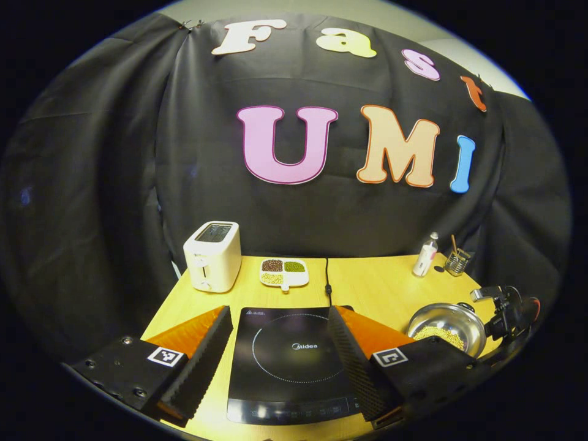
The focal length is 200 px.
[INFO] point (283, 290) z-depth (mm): 498
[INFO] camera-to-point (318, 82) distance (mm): 475
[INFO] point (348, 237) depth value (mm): 677
